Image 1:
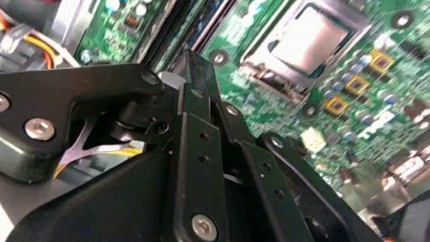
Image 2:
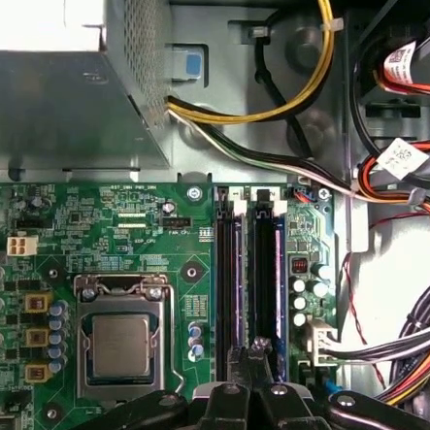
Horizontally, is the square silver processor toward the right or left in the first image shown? Right.
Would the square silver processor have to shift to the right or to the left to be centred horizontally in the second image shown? Right.
